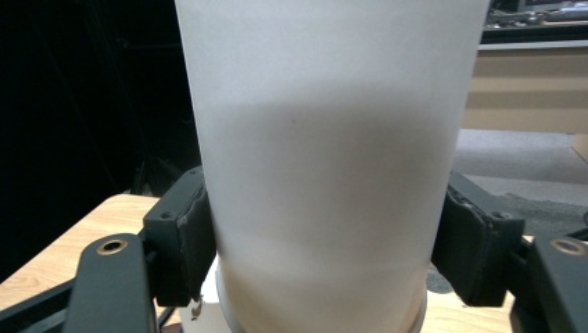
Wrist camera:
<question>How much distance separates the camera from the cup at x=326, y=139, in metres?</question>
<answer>0.050</answer>
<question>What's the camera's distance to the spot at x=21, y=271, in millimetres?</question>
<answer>417</answer>
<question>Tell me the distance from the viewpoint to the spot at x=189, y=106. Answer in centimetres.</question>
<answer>133.0</answer>
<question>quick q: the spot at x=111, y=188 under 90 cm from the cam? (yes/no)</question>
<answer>no</answer>
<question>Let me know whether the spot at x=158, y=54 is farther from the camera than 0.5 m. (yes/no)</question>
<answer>yes</answer>
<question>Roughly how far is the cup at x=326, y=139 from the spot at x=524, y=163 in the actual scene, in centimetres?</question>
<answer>211.6</answer>
